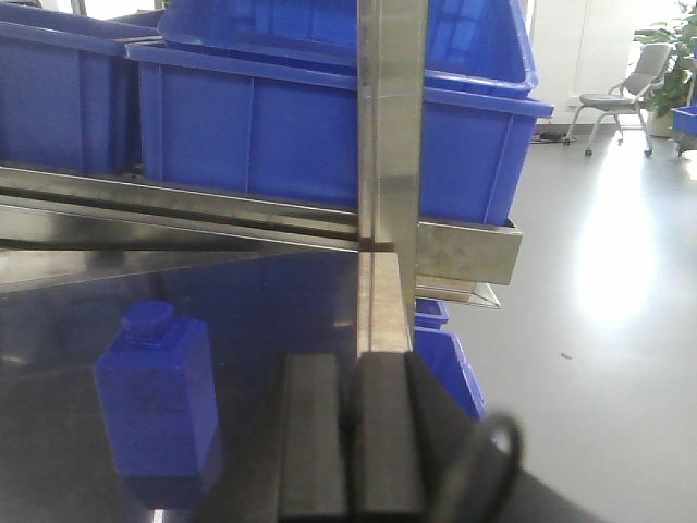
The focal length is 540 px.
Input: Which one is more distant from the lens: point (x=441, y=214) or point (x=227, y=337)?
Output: point (x=441, y=214)
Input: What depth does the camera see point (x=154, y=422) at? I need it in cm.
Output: 27.3
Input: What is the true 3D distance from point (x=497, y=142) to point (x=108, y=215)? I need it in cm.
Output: 43.2
